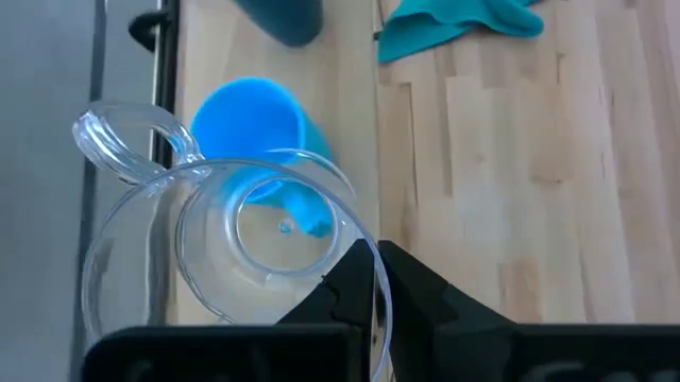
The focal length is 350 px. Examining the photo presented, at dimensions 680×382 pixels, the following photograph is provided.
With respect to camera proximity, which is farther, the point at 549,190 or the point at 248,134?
the point at 549,190

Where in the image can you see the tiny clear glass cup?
(235, 244)

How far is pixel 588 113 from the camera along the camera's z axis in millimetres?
439

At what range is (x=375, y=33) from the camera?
35.3cm

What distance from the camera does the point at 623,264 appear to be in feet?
1.322

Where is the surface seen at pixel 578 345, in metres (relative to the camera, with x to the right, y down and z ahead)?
(0.024, 0.015, 0.035)

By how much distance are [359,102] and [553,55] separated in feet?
1.006

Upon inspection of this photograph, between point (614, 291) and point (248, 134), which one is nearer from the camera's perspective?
point (248, 134)

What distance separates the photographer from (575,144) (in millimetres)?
436

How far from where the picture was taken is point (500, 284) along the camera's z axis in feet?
1.404

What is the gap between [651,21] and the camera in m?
0.437

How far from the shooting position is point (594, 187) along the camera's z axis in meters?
0.423

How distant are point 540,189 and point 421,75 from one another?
8.76 inches

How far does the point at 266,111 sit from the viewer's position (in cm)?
28.4

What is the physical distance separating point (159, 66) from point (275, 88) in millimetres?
289

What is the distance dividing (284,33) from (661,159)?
46.3 centimetres

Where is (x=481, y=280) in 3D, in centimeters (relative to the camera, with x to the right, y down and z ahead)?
(17.6, 10.8, 43.4)
